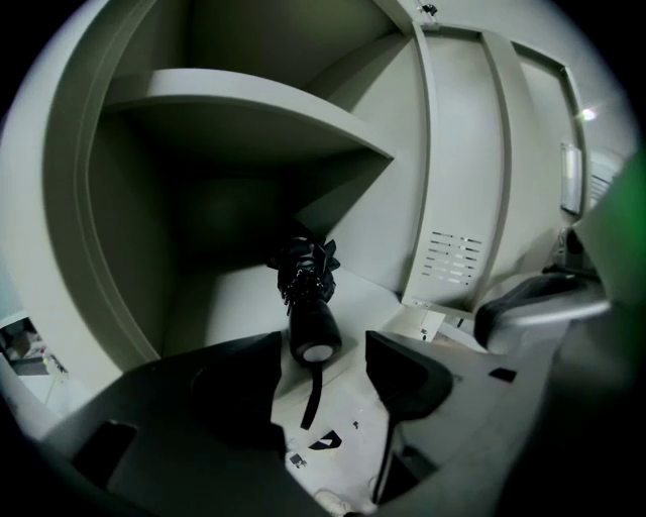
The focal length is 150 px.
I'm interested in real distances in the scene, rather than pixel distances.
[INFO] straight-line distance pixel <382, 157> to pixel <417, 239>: 0.13 metres
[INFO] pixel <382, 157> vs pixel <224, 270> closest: pixel <382, 157>
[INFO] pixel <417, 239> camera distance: 0.17 metres
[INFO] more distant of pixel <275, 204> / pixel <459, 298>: pixel <275, 204>
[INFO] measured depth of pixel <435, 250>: 0.17 metres
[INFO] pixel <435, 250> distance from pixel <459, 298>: 0.08 metres
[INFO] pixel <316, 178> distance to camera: 0.31 metres
